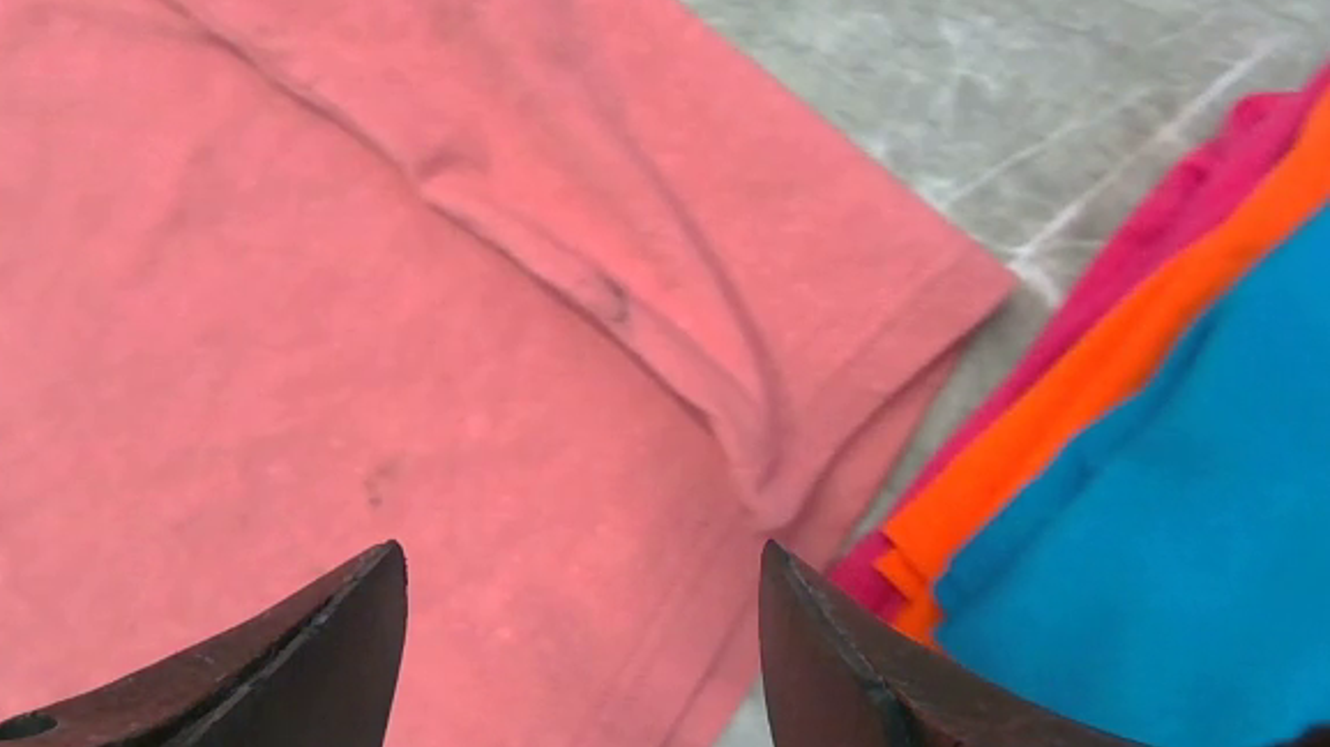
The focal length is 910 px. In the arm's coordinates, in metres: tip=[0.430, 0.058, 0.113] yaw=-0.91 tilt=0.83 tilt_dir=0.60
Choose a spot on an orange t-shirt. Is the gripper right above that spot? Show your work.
Orange t-shirt: at (1128, 344)
Going straight down, the gripper lands at: (570, 506)
Error right in the picture ≈ 0.134 m
Error up in the picture ≈ 0.042 m
Picture right, in the arm's axes = (cos(yaw), sin(yaw)) = (cos(-0.91), sin(-0.91)) = (0.614, -0.790)
Picture up, in the arm's axes = (-sin(yaw), cos(yaw)) = (0.790, 0.614)
Move = error right × picture right + error up × picture up = 0.134 × (0.614, -0.790) + 0.042 × (0.790, 0.614) = (0.115, -0.080) m
Target = tip + move = (0.430, 0.058) + (0.115, -0.080) = (0.545, -0.022) m
Distance to move = √(0.115² + (-0.080)²) = 0.140 m
Lined up (within 0.02 m)? 0.140 ≥ 0.02, so no
